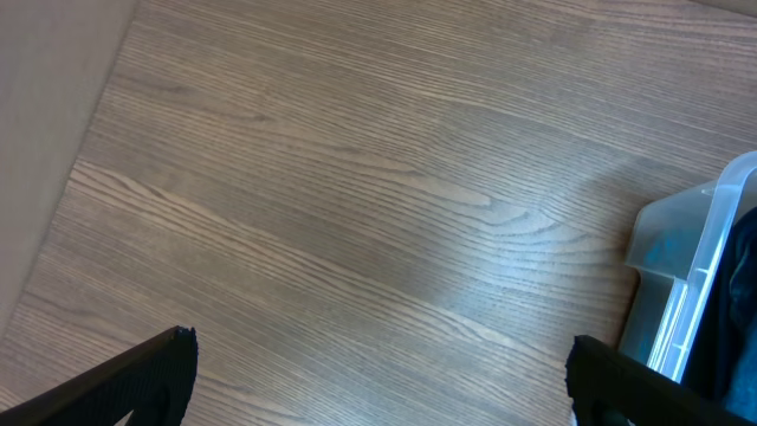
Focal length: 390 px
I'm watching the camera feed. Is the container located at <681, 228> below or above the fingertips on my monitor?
Above.
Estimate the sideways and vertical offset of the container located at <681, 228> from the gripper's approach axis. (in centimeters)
Right by 22.7 centimeters, down by 6.3 centimeters.
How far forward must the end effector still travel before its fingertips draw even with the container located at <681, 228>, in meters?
About 0.182 meters.
